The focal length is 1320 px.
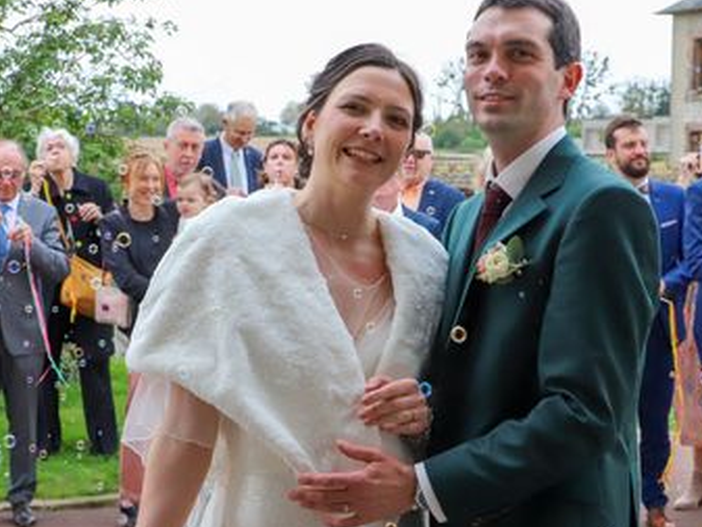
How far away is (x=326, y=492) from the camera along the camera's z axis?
2678 millimetres

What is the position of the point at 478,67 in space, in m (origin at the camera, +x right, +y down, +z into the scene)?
(0.27, -0.42, 2.89)

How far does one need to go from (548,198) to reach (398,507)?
2.36 feet

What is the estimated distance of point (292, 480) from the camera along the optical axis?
291 centimetres

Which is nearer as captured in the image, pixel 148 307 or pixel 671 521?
pixel 148 307

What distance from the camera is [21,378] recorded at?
8.32m

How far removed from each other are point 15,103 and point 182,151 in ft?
11.4

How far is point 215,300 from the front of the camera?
2.87 metres

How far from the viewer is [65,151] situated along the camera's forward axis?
31.7 feet

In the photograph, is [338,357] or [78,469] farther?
[78,469]

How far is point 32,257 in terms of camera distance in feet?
27.4

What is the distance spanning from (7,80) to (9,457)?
487 centimetres

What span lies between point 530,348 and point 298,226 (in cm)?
60

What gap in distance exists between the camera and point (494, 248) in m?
2.80

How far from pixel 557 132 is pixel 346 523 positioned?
3.20 feet

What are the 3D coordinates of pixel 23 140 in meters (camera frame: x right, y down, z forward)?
(-3.12, -1.17, 12.45)

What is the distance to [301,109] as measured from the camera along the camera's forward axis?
3251mm

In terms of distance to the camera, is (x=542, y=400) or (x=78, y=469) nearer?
(x=542, y=400)

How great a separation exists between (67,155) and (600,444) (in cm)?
757

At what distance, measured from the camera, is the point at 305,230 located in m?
3.01

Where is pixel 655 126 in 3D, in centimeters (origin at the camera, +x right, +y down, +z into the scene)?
(1222, -552, 5428)
